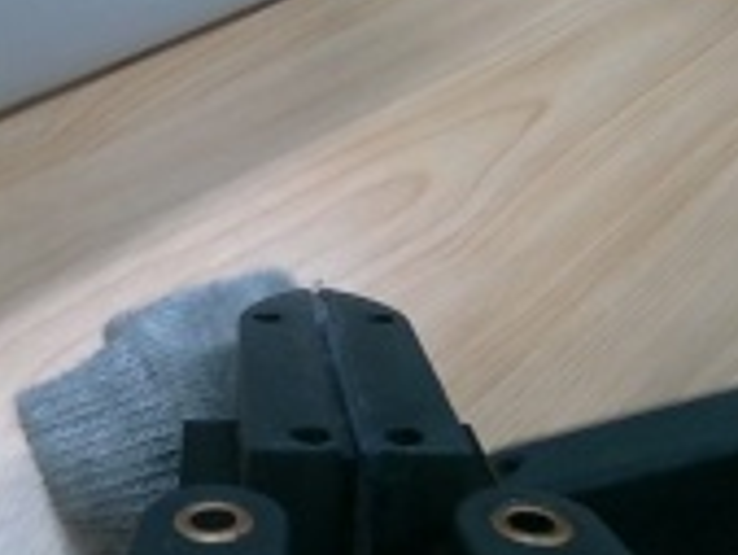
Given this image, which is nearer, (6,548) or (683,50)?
(6,548)

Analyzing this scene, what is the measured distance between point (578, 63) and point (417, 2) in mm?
45

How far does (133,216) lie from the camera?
17.9 centimetres

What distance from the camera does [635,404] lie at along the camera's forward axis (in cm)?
17.8

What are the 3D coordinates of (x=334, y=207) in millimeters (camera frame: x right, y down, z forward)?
(-8, -14, 195)

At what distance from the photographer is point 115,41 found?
7.91 inches

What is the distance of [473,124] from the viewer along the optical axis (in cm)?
22.8

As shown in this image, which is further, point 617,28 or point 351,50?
point 617,28

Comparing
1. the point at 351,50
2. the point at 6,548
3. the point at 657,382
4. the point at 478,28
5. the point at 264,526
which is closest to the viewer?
the point at 264,526

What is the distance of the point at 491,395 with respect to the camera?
0.17 metres

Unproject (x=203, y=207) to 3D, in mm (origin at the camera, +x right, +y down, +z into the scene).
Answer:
(-33, -14, 186)

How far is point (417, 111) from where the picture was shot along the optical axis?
0.23m

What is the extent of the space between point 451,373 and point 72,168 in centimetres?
8.4

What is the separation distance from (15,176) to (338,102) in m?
0.08

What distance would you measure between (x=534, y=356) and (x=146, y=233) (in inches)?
2.98

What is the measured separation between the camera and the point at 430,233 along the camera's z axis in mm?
197

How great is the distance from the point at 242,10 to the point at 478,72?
0.198 ft

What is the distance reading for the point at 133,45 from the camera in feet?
0.68

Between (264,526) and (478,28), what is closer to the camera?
(264,526)

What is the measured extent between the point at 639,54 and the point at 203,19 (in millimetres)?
120

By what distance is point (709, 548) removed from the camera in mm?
109

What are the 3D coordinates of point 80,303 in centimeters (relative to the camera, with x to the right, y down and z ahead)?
(-5.1, 0.5, 16.1)

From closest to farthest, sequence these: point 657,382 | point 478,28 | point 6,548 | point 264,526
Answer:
point 264,526
point 6,548
point 657,382
point 478,28
